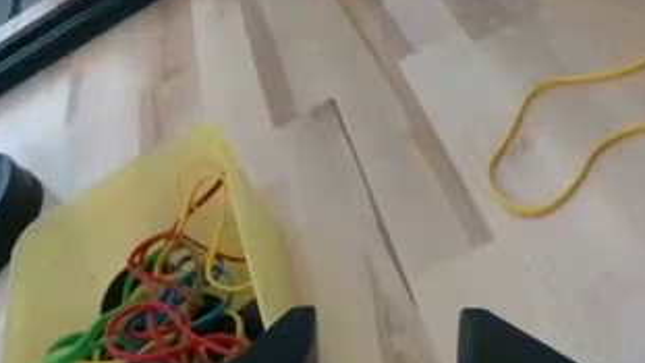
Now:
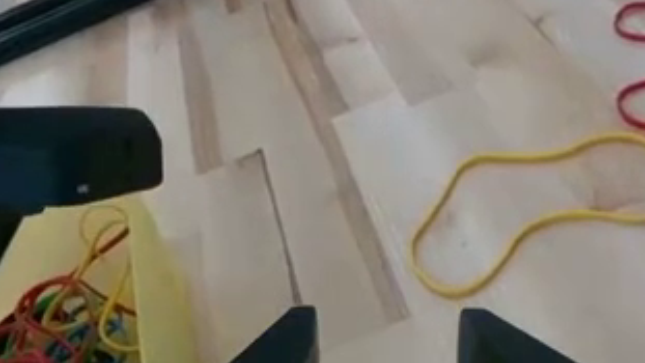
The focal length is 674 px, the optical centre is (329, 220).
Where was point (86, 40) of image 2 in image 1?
[151, 15]
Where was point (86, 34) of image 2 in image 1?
[150, 9]
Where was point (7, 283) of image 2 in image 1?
[116, 243]
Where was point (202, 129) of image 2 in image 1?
[274, 86]
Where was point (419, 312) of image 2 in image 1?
[502, 233]
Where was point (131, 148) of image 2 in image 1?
moved
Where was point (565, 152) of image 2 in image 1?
[633, 68]
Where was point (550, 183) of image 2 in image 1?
[620, 99]
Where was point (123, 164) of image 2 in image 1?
moved
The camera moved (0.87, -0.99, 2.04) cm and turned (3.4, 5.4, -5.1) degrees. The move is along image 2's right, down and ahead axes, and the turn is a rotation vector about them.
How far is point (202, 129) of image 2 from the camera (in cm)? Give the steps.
In image 1: (274, 86)
Lens distortion: small
Corrected for the turn = (274, 86) rotated by (-3.4, -5.4, 5.1) degrees = (221, 119)
Parallax in x = 221 - 202 = 19 px
Pixels from centre = 221 - 329 = -108 px
Depth = (focal length * move right - pixels from centre * move ahead) / parallax = (674 * 0.87 - (-108) * 2.04) / 19 = (586.38 - (-220.32)) / 19 = 806.7 / 19 = 42.5 cm
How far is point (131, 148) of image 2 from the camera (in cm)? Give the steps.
In image 1: it moved, so can't triangulate
Depth by eye: about 20.7 cm
